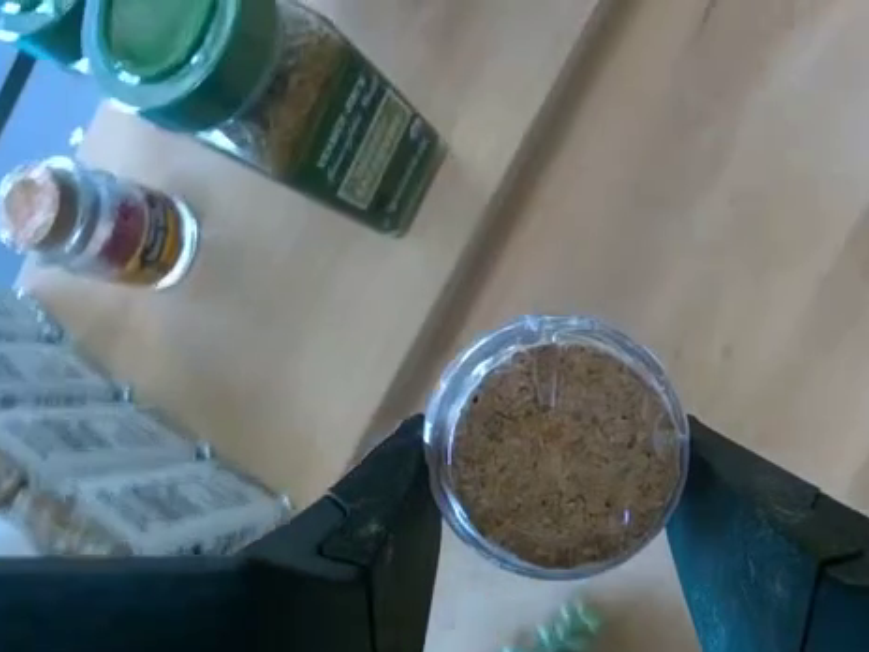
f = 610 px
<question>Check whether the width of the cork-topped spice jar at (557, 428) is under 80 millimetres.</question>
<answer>yep</answer>
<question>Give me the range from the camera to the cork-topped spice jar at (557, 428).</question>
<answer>around 3.2 inches</answer>
